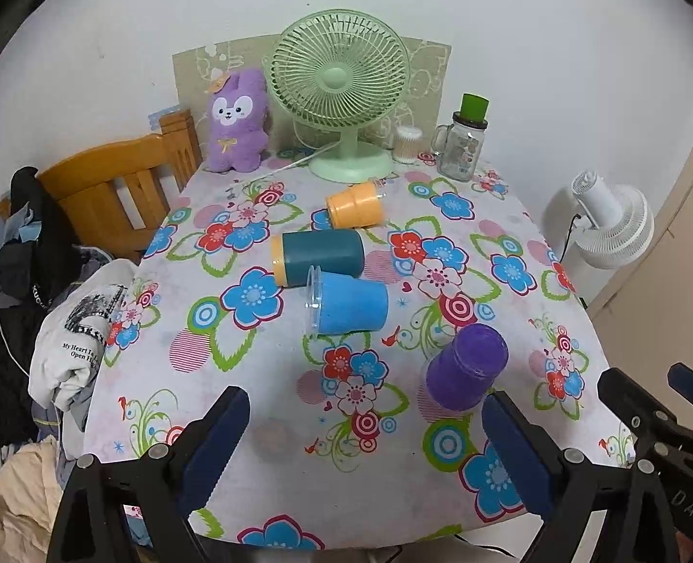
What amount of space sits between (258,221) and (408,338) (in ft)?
0.989

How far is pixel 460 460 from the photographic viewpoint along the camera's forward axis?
23.6cm

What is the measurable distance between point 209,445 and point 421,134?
2.112 feet

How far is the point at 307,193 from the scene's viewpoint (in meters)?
0.519

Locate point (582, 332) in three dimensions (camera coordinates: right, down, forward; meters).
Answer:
(0.348, 0.069, 0.333)

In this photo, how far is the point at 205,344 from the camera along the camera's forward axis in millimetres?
317

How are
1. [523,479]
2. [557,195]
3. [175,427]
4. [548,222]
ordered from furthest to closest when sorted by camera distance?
[548,222]
[557,195]
[175,427]
[523,479]

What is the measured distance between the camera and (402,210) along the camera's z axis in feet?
1.612

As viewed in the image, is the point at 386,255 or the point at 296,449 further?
the point at 386,255

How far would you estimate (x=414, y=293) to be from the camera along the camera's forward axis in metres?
0.372

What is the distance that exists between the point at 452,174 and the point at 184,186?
2.069 ft

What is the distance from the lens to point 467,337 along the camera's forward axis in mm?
241

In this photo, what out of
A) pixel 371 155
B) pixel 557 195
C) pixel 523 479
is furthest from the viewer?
pixel 557 195

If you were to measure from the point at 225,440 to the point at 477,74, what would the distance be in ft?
2.486

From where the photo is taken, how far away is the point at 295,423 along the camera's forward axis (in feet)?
0.864

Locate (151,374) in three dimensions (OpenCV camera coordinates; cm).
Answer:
(-23.4, 10.5, 28.5)

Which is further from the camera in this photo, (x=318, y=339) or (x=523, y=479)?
(x=318, y=339)

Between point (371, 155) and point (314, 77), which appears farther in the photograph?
point (371, 155)

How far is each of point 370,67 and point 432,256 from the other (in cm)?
29.8

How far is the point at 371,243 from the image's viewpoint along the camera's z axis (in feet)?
1.414

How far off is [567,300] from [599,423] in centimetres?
20.2

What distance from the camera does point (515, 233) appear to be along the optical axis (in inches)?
18.58

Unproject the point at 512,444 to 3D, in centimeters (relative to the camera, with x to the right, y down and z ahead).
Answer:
(5.2, 5.1, 7.3)
